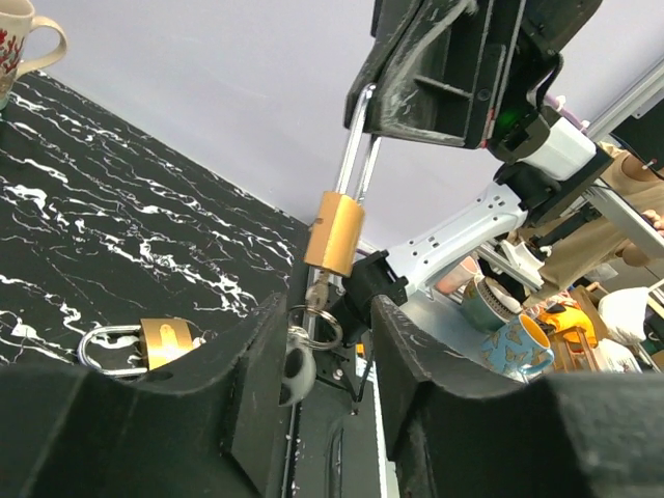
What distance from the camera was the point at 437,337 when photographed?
813 millimetres

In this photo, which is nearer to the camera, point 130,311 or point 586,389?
point 586,389

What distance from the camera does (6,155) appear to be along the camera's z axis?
0.487 m

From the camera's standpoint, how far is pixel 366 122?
0.493ft

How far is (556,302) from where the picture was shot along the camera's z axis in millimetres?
3019

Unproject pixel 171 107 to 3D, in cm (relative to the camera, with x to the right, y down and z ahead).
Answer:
(-29.2, -26.3, 72.6)

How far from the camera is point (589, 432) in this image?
31mm

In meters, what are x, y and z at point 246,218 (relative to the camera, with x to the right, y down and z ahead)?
(-0.150, -0.059, 0.698)

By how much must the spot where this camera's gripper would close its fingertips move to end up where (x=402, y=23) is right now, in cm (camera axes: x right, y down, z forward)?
(3.2, -11.9, 2.5)

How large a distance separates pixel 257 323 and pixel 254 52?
678mm

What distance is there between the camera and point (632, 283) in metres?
3.810

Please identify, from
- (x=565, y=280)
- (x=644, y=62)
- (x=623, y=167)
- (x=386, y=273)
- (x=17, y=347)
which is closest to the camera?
(x=17, y=347)

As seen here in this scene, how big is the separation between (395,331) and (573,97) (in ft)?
2.594

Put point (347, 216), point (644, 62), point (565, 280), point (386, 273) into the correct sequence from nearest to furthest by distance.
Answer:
point (347, 216)
point (386, 273)
point (644, 62)
point (565, 280)

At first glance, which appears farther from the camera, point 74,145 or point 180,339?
point 74,145

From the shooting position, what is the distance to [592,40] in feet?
2.151

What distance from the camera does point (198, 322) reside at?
1.613ft

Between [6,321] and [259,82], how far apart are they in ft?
1.713

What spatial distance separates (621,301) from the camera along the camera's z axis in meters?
3.372

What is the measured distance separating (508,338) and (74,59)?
958 mm

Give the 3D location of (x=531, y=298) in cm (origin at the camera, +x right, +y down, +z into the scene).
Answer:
(77.2, 17.7, 156.6)

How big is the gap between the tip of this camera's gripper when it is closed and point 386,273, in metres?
0.409

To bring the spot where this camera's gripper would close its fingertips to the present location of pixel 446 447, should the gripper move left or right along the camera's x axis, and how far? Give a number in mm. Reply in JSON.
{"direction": "right", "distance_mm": 18}

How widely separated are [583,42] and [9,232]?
0.852 metres

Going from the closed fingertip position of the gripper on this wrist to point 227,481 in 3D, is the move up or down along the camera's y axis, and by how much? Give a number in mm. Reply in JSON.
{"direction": "down", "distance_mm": 20}

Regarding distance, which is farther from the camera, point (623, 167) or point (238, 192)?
point (623, 167)

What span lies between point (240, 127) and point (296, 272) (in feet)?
0.971
